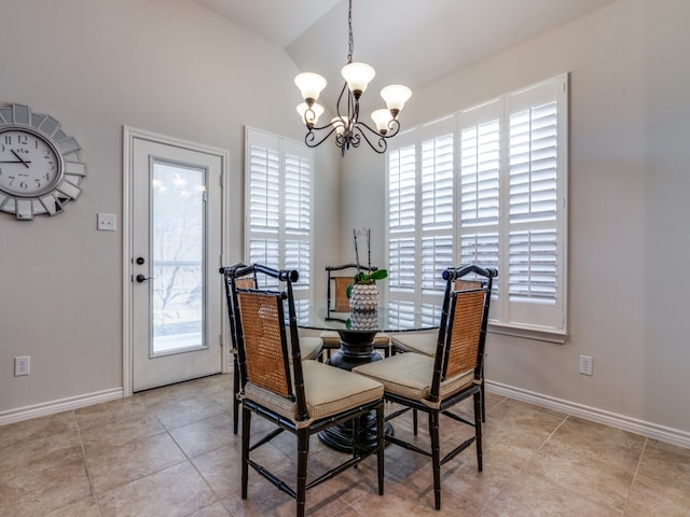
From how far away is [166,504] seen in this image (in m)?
1.60

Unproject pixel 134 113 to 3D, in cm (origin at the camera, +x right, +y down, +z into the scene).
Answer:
(-166, -114, 283)

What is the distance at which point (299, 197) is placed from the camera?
12.8 ft

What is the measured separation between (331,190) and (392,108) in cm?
206

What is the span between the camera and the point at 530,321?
271 cm

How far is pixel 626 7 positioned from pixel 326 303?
9.37 ft

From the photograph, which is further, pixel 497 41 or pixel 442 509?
pixel 497 41

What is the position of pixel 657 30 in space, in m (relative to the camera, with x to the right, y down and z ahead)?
(1.91, -1.39, 2.20)

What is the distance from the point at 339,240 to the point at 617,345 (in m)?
2.84

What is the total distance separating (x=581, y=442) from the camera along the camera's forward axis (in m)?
2.16

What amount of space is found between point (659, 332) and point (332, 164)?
11.0 ft

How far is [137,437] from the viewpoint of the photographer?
7.17ft

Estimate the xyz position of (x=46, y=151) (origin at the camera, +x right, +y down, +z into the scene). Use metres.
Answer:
(-2.03, -0.73, 2.45)

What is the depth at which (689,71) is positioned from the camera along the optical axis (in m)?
2.10

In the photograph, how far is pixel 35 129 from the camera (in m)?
2.40

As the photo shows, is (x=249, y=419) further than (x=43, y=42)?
No

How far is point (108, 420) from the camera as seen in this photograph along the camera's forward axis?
2.41 meters

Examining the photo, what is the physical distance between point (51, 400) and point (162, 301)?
963 millimetres

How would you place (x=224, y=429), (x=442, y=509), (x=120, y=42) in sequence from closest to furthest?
(x=442, y=509) → (x=224, y=429) → (x=120, y=42)

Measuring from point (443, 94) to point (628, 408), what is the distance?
9.24 ft

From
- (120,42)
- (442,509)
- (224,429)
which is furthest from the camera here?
(120,42)

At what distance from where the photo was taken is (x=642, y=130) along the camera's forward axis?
2252 mm
